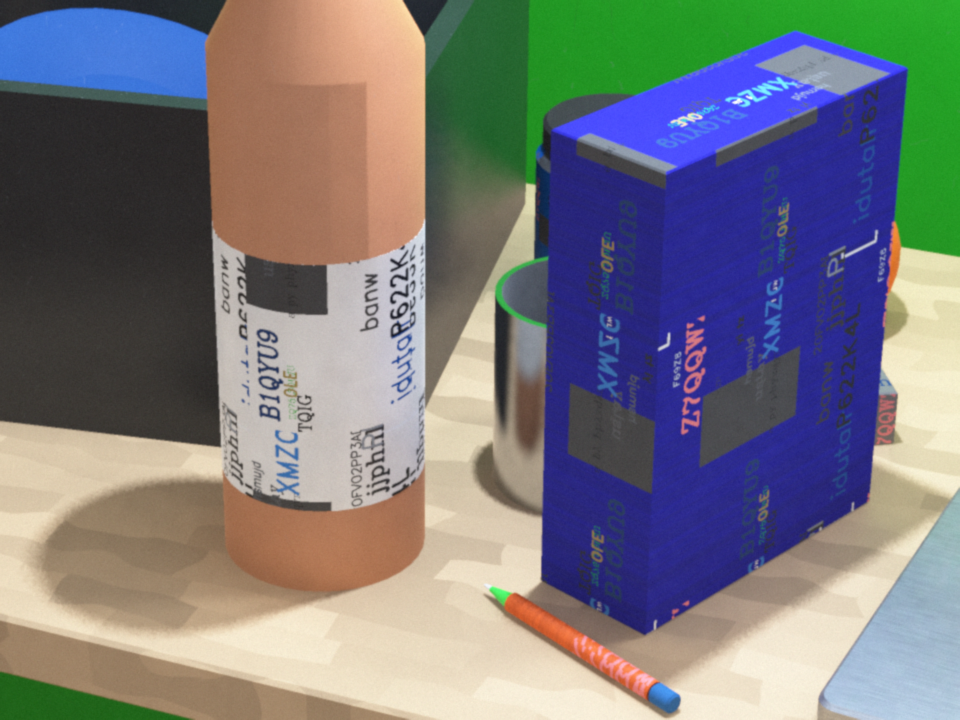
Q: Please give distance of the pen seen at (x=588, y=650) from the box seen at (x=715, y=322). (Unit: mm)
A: 144
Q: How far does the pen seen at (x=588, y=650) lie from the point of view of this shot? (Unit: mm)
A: 1102
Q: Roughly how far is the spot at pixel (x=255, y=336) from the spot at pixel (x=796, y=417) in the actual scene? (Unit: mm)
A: 235
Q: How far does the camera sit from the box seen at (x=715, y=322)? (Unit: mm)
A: 1083
